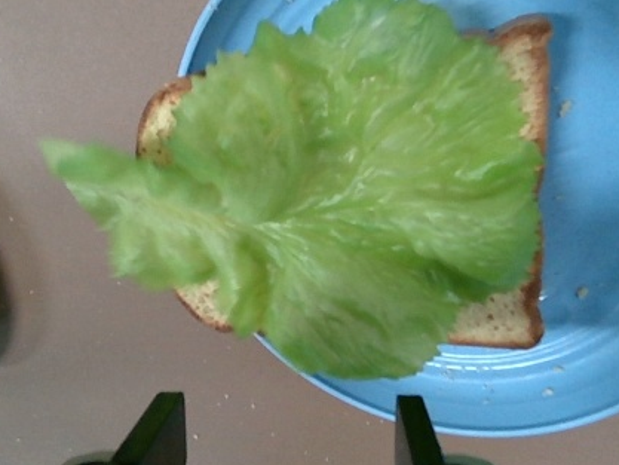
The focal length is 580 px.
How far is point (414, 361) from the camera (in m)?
0.181
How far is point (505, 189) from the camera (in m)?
0.172
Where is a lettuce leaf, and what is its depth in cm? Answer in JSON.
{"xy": [349, 179], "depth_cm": 18.0}
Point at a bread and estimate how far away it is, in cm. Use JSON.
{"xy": [508, 320], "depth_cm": 20.5}
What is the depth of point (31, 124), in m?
0.282
